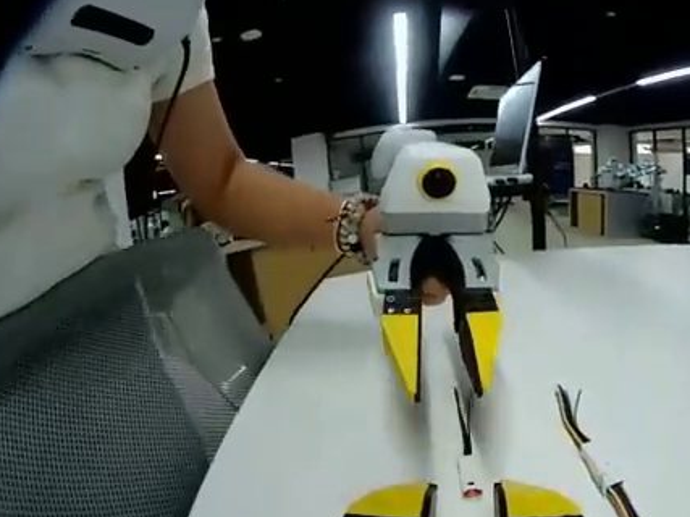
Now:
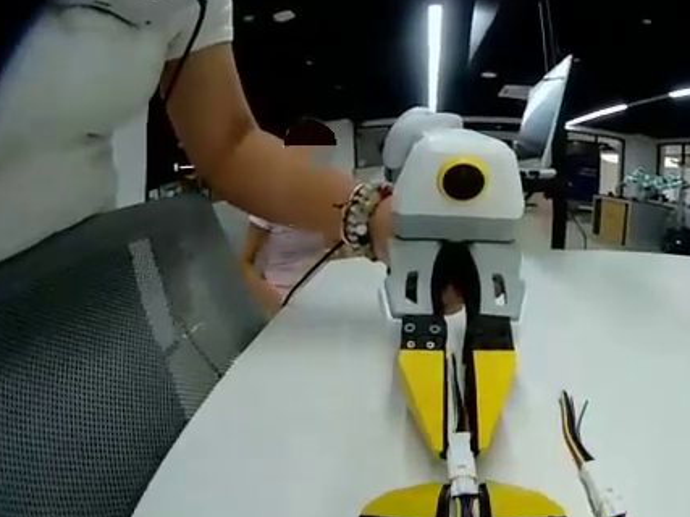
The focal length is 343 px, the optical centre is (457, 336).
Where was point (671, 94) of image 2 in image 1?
[639, 82]
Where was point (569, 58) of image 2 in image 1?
[539, 64]
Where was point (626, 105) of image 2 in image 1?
[595, 97]
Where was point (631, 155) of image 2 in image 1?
[603, 145]
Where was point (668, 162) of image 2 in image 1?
[640, 149]
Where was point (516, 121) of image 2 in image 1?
[487, 123]
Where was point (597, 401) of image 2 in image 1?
[591, 392]
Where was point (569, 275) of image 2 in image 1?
[552, 274]
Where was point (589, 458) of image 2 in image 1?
[586, 439]
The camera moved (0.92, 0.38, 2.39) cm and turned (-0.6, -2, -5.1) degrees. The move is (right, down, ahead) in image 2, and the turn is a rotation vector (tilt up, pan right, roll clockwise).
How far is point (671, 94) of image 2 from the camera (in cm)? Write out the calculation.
In image 1: (639, 82)
Lens distortion: too large to triangulate
Depth ≈ 328.7 cm
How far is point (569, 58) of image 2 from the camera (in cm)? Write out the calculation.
In image 1: (539, 64)
Lens distortion: too large to triangulate
Depth ≈ 45.3 cm
